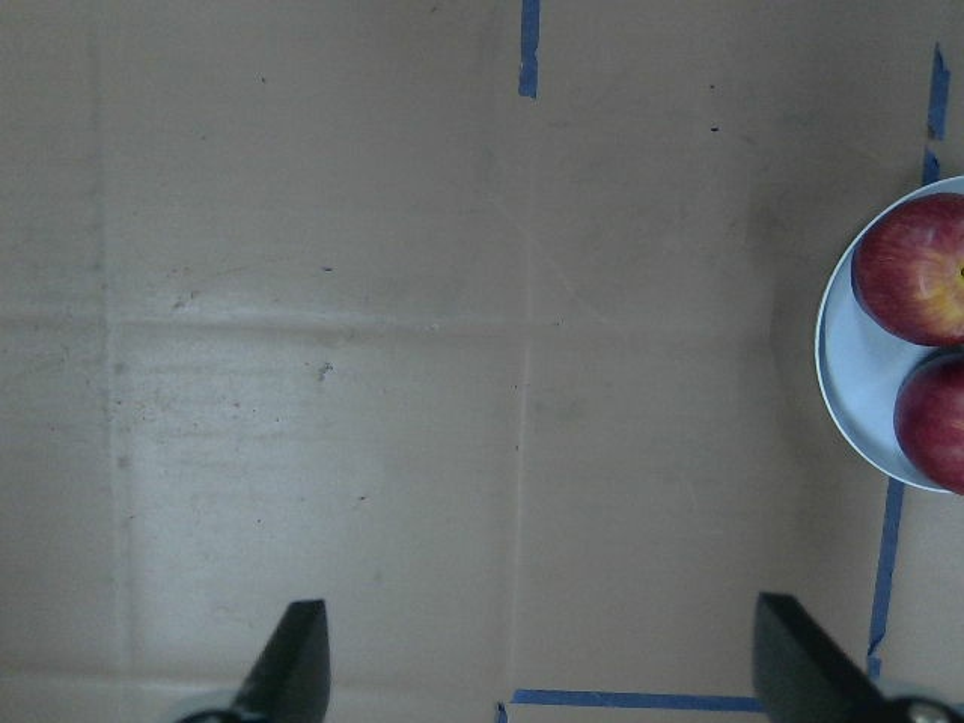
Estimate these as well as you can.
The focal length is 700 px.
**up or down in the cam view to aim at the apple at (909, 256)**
up

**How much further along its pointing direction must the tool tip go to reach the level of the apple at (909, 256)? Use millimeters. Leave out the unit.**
199

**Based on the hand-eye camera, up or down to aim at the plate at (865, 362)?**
up

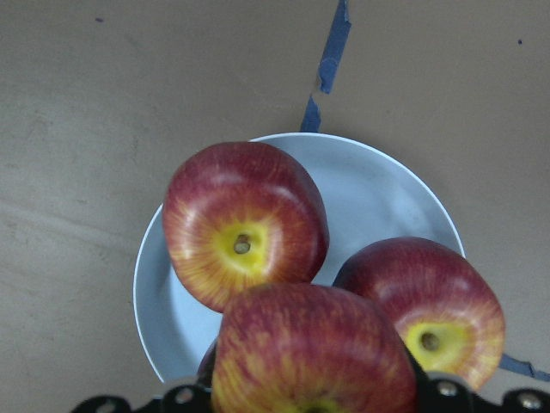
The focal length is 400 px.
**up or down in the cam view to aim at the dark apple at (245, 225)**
up

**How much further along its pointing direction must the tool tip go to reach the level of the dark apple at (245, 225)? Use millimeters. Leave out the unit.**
5

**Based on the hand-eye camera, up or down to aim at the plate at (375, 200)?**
up

